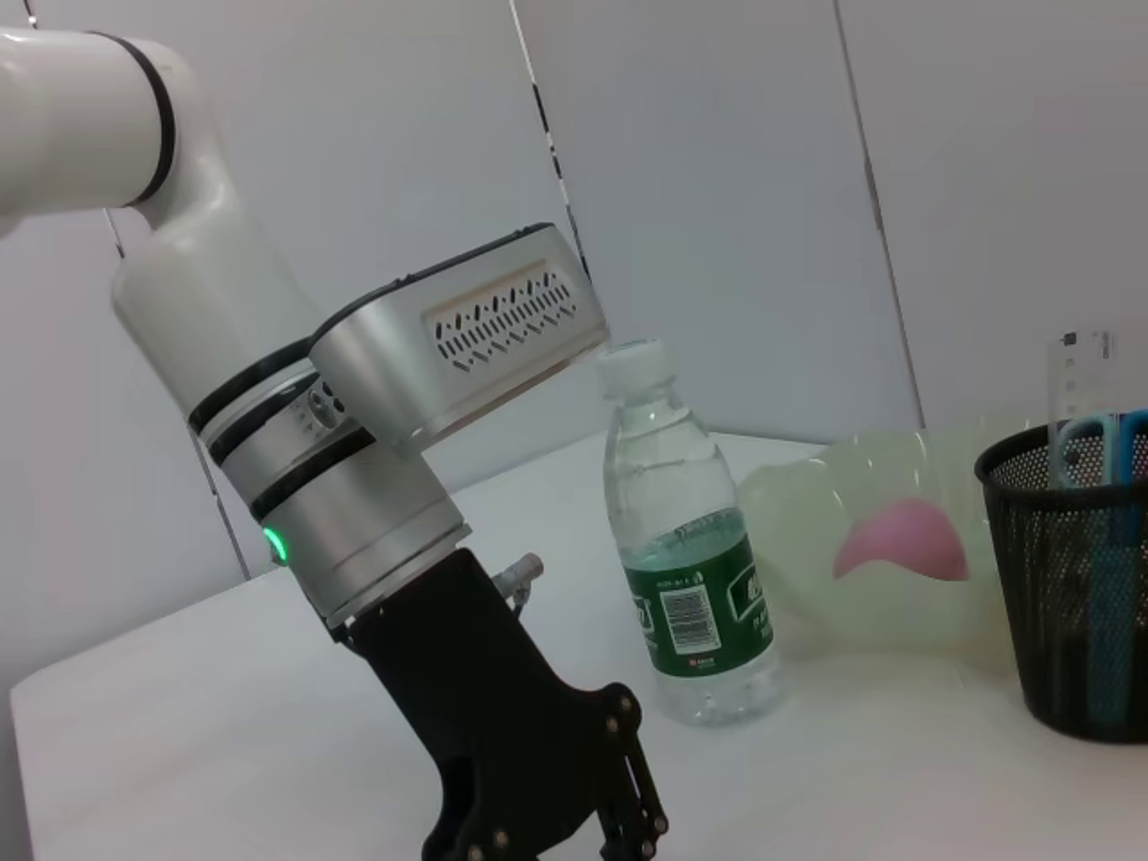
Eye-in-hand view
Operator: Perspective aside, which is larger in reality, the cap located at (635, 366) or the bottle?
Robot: the bottle
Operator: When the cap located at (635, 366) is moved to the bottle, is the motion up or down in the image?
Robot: down
